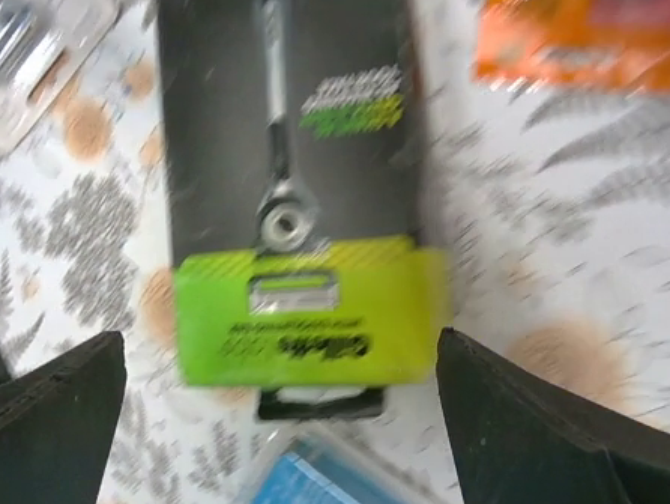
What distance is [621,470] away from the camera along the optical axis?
0.070 metres

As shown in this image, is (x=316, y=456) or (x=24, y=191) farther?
(x=24, y=191)

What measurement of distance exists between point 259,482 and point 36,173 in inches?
7.86

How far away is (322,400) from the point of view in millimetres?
224

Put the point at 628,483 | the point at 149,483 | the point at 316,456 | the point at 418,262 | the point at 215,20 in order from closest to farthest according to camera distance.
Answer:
1. the point at 628,483
2. the point at 418,262
3. the point at 215,20
4. the point at 316,456
5. the point at 149,483

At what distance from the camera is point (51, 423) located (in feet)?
0.320

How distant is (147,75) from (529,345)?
218 millimetres

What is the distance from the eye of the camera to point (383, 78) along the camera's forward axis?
0.204 metres

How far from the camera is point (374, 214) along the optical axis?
0.668ft

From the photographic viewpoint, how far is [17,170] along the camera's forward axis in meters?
0.312

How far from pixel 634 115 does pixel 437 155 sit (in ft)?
0.242

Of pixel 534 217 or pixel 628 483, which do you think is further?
pixel 534 217

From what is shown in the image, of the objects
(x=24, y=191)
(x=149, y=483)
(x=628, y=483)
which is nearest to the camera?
(x=628, y=483)

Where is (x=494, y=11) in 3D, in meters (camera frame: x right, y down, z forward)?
(0.064, -0.097, 0.246)

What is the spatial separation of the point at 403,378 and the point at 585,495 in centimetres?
12.2

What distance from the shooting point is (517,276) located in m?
0.242

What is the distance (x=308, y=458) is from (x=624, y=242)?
150mm

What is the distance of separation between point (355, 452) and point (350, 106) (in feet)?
0.480

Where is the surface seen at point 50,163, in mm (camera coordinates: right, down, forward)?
(-153, -48, 306)

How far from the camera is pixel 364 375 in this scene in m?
0.202

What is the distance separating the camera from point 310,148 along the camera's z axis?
211mm

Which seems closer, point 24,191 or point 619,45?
point 619,45

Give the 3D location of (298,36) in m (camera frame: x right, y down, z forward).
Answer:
(-0.013, -0.077, 0.214)
